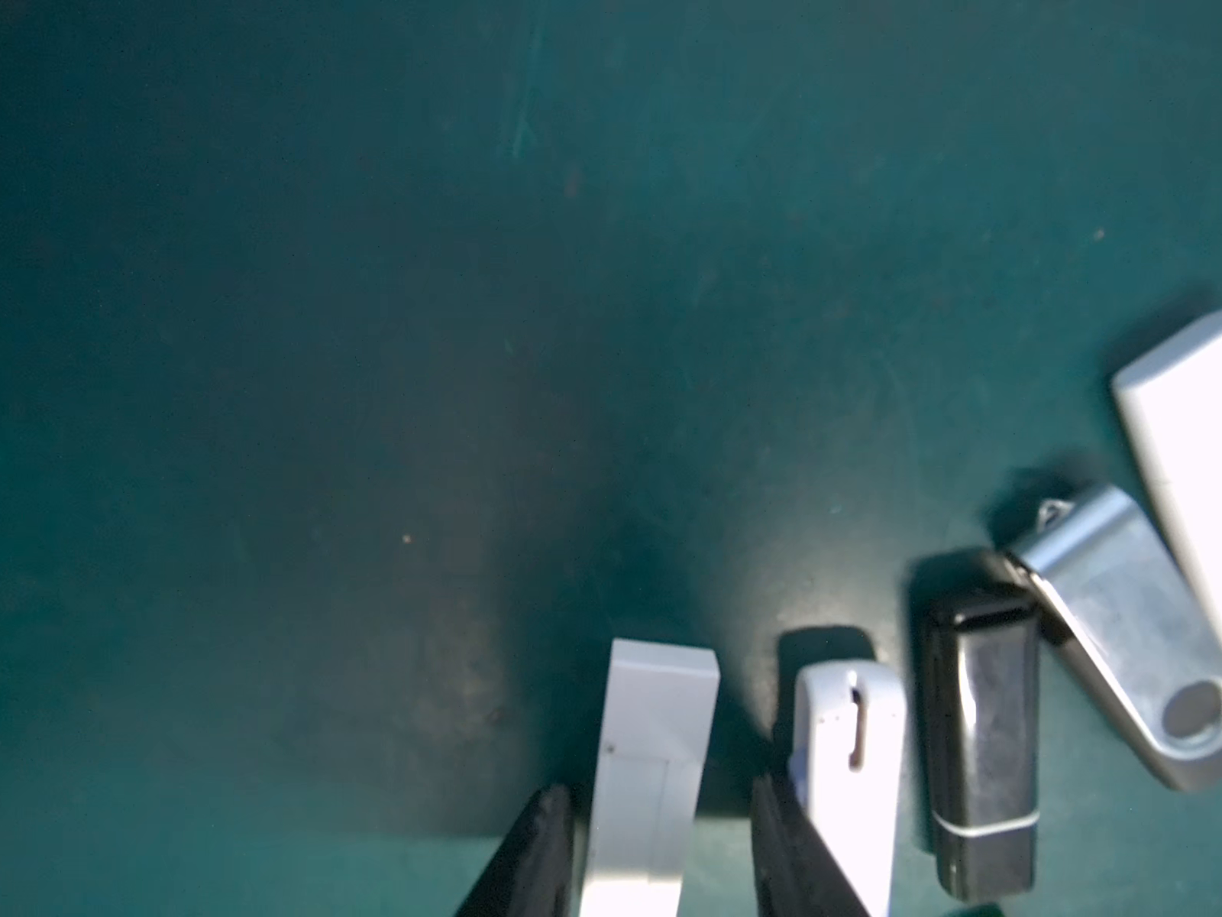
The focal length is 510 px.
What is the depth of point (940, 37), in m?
0.068
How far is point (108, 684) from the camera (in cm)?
8.6
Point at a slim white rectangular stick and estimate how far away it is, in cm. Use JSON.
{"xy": [661, 679], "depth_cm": 8.0}
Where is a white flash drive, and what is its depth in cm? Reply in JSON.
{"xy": [1205, 403], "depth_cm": 7.6}
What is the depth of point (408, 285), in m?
0.073
